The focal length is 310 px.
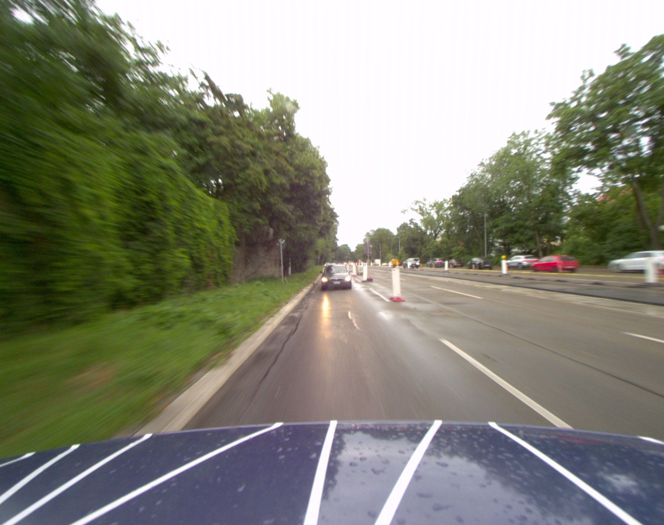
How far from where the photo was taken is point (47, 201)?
5.50m

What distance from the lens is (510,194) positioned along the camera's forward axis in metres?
46.8

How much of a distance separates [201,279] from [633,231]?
34.3m

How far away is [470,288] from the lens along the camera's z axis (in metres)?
15.3

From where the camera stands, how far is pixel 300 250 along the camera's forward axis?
25.4m

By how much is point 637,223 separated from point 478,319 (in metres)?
29.3

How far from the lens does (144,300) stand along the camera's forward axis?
8.86 m

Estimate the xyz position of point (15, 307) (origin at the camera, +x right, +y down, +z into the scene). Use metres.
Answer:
(-5.24, 0.74, 5.16)

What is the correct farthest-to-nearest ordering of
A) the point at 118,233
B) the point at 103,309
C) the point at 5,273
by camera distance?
the point at 118,233 → the point at 103,309 → the point at 5,273

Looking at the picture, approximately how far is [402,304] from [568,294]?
709cm

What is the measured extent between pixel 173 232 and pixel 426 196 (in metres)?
72.7

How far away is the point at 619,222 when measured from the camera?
2789cm

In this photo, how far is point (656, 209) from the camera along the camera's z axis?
26241 mm

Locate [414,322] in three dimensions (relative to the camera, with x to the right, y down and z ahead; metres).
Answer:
(2.18, 1.57, 8.08)

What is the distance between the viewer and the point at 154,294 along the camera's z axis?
897 cm

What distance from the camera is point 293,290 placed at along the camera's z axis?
15.6 meters

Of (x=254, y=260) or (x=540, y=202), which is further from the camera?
(x=540, y=202)

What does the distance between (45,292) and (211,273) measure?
6.46 meters

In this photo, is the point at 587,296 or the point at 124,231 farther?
the point at 587,296

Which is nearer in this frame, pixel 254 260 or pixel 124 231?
pixel 124 231

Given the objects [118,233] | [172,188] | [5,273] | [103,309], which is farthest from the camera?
[172,188]

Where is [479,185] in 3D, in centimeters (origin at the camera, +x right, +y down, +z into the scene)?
(2030, -1046, 4246)

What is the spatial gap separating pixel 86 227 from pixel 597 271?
100 feet
